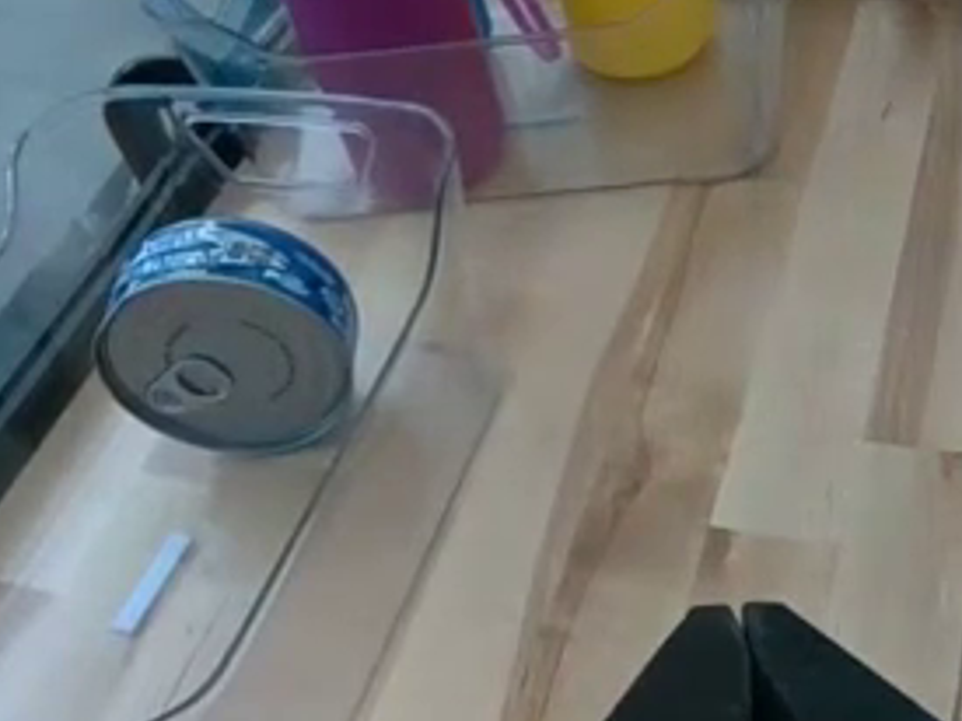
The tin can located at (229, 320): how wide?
roughly 8.2 centimetres
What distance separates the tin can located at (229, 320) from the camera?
roughly 37.4 centimetres
